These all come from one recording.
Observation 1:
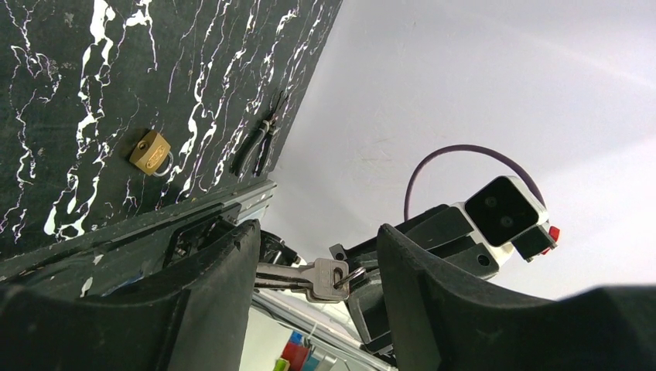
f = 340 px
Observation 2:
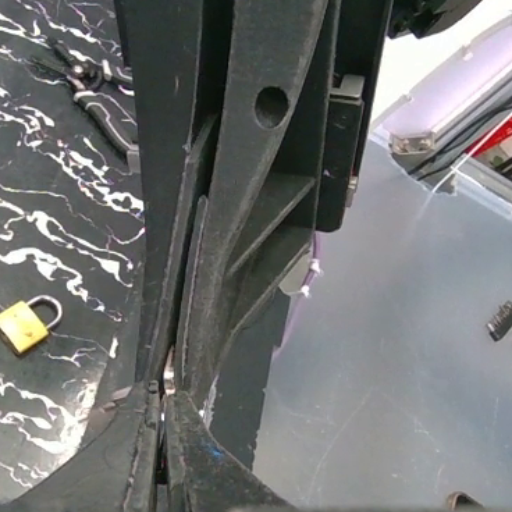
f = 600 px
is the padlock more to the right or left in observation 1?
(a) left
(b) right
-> (a) left
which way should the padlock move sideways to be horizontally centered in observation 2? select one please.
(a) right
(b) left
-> (a) right
